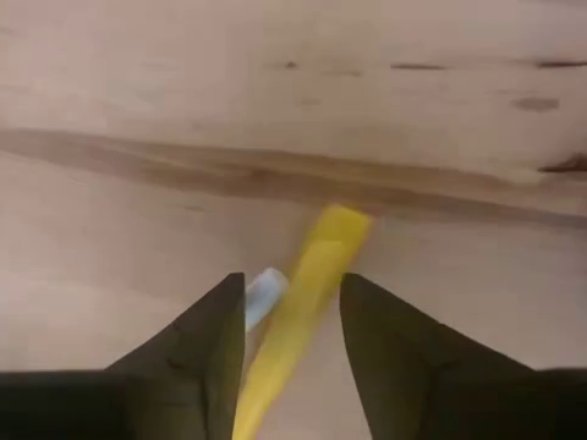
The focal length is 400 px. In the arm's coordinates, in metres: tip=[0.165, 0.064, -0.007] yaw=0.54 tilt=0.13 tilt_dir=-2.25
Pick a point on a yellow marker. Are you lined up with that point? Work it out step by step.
Yellow marker: at (299, 319)
Where the gripper would land: (298, 284)
Offset right in the picture ≈ 0.001 m
Offset up in the picture ≈ -0.011 m
Picture right, in the arm's axes = (cos(yaw), sin(yaw)) = (cos(0.54), sin(0.54)) = (0.858, 0.514)
Picture up, in the arm's axes = (-sin(yaw), cos(yaw)) = (-0.514, 0.858)
Move = offset right · picture right + offset up · picture up = 0.001 · (0.858, 0.514) + (-0.011) · (-0.514, 0.858) = (0.007, -0.009) m
Goal = tip + move = (0.165, 0.064) + (0.007, -0.009) = (0.172, 0.055) m
Distance to move = √(0.007² + (-0.009)²) = 0.011 m
Lined up (within 0.02 m)? 0.011 < 0.02, so yes
